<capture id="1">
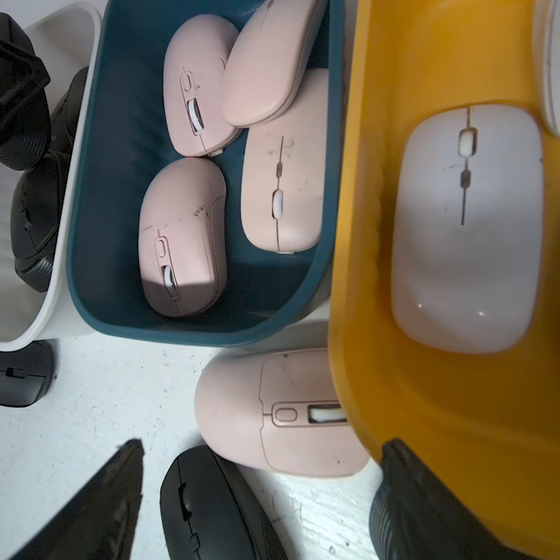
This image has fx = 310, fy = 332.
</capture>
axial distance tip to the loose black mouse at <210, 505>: 38 mm
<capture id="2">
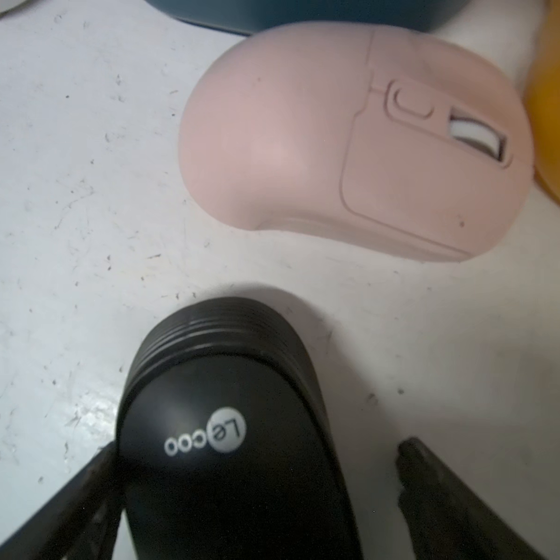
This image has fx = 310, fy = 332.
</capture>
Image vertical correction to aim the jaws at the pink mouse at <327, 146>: up
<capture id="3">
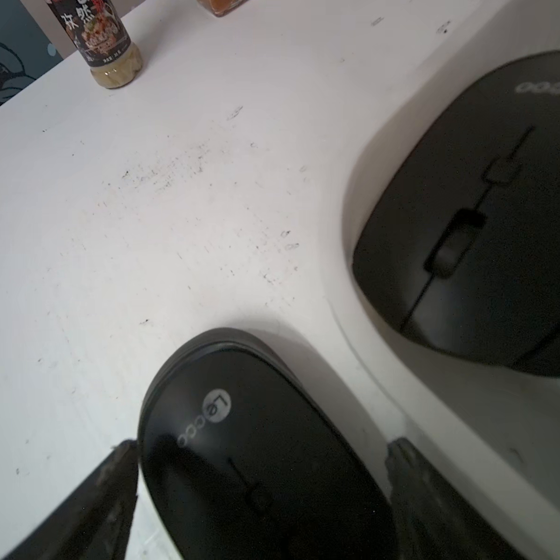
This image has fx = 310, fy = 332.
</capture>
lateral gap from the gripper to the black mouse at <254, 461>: 3 mm left
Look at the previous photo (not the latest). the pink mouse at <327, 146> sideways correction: 15 mm right
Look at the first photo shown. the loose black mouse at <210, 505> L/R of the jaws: left
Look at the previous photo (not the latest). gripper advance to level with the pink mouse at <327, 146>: 21 mm
